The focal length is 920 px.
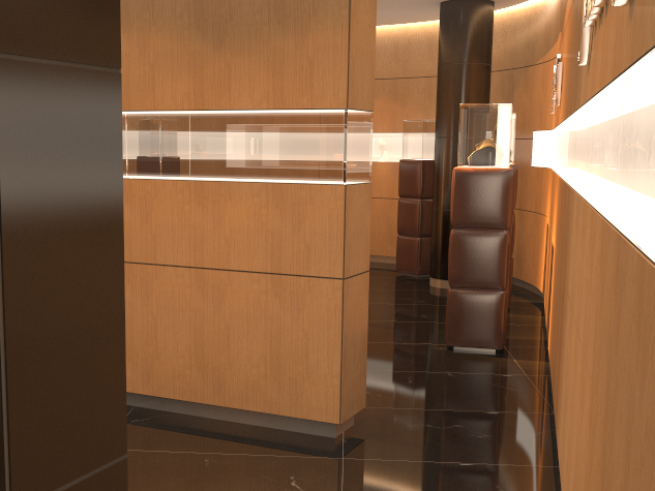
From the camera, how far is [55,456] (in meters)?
1.85

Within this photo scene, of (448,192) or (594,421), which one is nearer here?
(594,421)

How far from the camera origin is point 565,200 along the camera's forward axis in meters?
5.63

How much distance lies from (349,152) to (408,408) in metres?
1.81

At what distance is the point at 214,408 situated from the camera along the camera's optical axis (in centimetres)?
552

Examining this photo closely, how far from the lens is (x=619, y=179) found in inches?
96.5

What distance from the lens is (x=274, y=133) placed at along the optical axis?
514cm

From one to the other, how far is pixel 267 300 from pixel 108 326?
10.7 feet

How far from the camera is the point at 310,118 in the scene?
5050 mm

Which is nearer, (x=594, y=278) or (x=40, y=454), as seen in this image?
(x=40, y=454)

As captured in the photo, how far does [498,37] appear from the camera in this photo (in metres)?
11.6

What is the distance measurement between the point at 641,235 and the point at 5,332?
4.20 feet

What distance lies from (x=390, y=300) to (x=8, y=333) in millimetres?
8485

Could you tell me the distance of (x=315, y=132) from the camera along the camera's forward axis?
5049mm

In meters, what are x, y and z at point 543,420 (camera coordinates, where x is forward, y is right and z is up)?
(5.70, 1.33, -1.08)

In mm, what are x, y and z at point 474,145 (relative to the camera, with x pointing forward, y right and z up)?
(7443, 1160, 792)

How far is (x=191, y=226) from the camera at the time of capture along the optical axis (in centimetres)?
540

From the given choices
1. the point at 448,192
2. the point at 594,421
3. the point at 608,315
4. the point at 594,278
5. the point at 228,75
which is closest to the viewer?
the point at 608,315

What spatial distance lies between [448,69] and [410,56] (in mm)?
2154

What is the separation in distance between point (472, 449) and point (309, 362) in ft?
3.35

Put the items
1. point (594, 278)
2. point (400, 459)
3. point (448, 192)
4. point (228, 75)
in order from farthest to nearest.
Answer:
1. point (448, 192)
2. point (228, 75)
3. point (400, 459)
4. point (594, 278)

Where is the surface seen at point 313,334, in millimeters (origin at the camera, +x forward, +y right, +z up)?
(5159, -83, -502)

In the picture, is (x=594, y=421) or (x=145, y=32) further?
(x=145, y=32)
